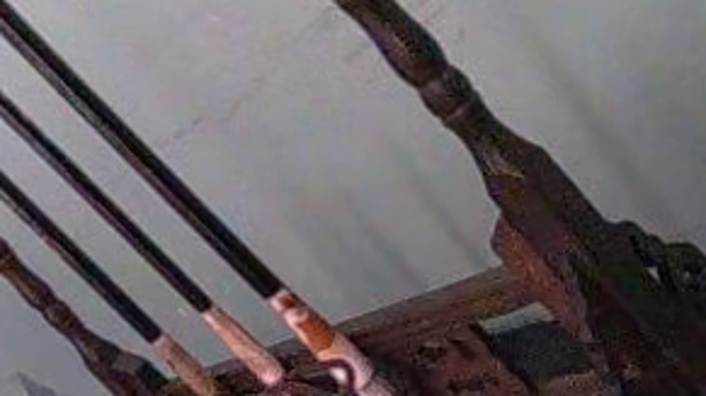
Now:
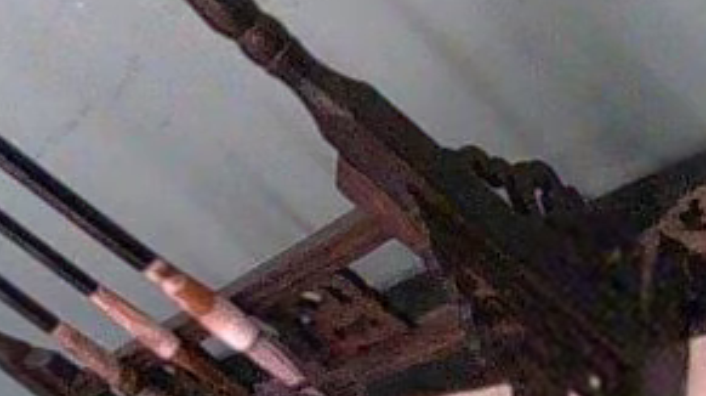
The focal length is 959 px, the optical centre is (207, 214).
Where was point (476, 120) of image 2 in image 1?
[609, 187]
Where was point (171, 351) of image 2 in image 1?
[275, 378]
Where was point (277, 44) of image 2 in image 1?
[460, 99]
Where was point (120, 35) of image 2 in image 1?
[250, 53]
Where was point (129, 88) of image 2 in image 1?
[249, 106]
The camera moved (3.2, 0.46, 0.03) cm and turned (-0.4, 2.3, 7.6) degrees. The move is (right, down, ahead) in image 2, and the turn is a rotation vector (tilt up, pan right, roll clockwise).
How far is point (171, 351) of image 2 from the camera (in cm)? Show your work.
Same point in image 1: (275, 378)
Lens distortion: small
Corrected for the turn = (275, 378) rotated by (0.4, -2.3, -7.6) degrees = (257, 363)
Disparity in x = 257 - 171 = 86 px
Pixels from centre = 257 - 207 = 50 px
Depth = (focal length * move right - pixels from centre * move ahead) / disparity = (959 * 3.2 - 50 * 0.03) / 86 = (3068.8 - 1.5) / 86 = 3067.3 / 86 = 35.7 cm
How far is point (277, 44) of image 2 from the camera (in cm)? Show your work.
Same point in image 1: (460, 99)
Lens distortion: small
Corrected for the turn = (460, 99) rotated by (0.4, -2.3, -7.6) degrees = (402, 64)
Disparity in x = 402 - 277 = 125 px
Pixels from centre = 402 - 207 = 195 px
Depth = (focal length * move right - pixels from centre * move ahead) / disparity = (959 * 3.2 - 195 * 0.03) / 125 = (3068.8 - 5.85) / 125 = 3062.95 / 125 = 24.5 cm
